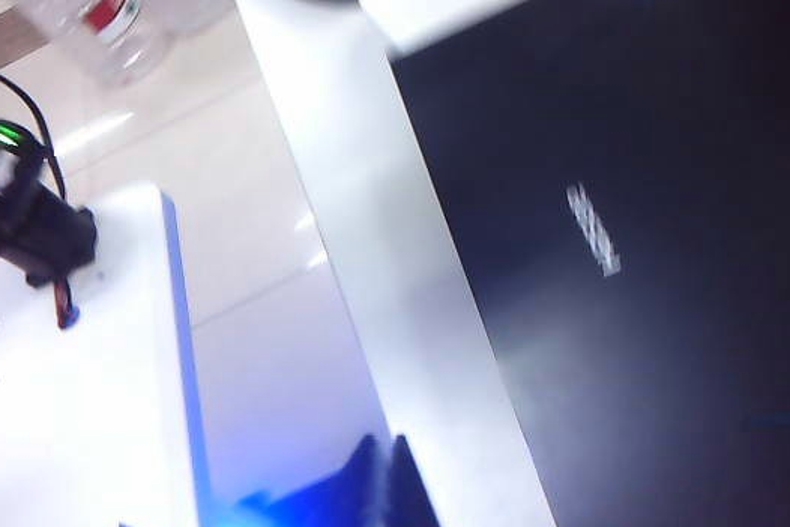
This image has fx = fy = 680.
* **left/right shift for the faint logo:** Right: 8.0 cm
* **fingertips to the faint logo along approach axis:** 22.9 cm
